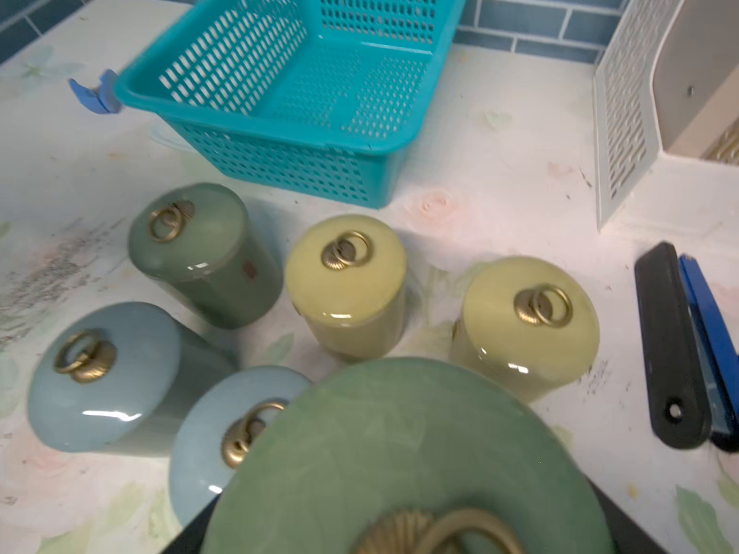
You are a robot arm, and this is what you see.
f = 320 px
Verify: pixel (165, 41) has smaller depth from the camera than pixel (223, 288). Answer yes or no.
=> No
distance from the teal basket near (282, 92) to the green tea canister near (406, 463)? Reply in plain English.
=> Estimated: 19.5 inches.
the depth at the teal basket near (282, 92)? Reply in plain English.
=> Estimated at 17.9 inches.
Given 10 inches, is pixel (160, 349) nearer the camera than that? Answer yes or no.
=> Yes
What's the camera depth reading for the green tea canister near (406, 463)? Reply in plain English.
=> 2.3 inches.
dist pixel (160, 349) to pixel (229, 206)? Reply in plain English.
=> I'd say 3.9 inches.
